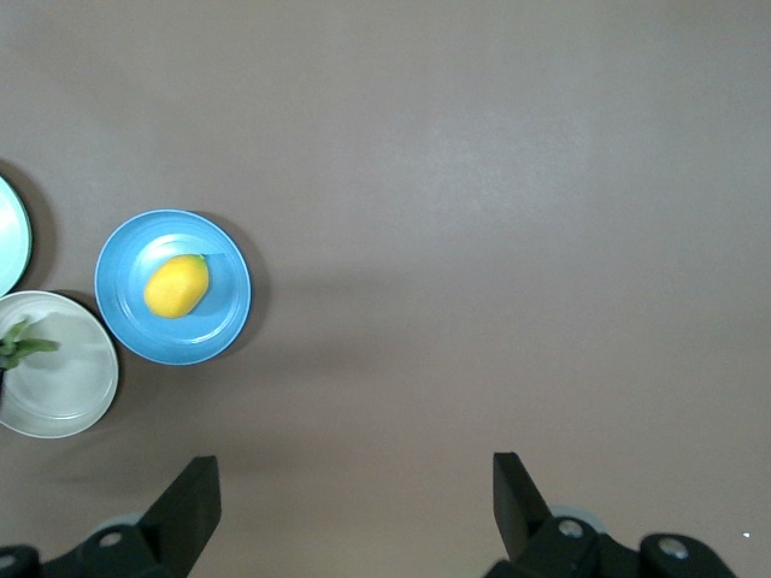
**How far is the lemon located at (177, 284) from me, looking through this camera? Give it in mm. Reply in plain English.**
About 530 mm from the camera.

**Width across the lemon located at (177, 284), please. Give it in mm. Reply in plain English.**
I'd put it at 58 mm.

**How long is the lemon located at (177, 284) at its longest point? Give it in mm. Reply in plain English.**
close to 84 mm

